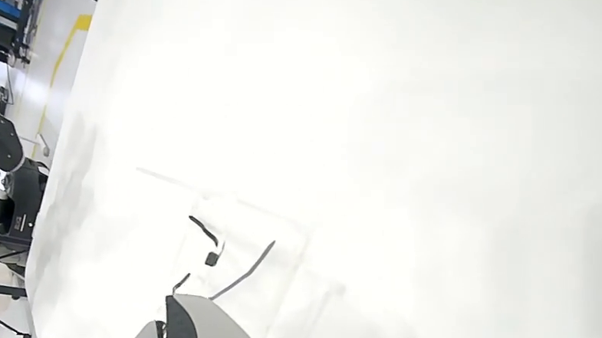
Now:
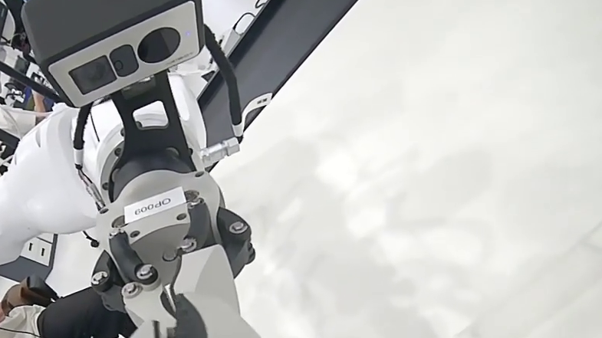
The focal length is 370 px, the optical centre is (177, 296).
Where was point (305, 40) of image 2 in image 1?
hidden
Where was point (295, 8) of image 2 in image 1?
hidden
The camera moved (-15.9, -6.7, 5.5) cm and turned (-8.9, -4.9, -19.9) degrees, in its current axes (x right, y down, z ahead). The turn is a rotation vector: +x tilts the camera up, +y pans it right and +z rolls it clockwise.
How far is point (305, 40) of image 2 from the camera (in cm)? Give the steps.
In image 1: hidden, so can't triangulate
Depth by eye ≈ 67.9 cm
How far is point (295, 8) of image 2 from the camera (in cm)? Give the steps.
In image 1: hidden, so can't triangulate
Depth by eye ≈ 72.8 cm
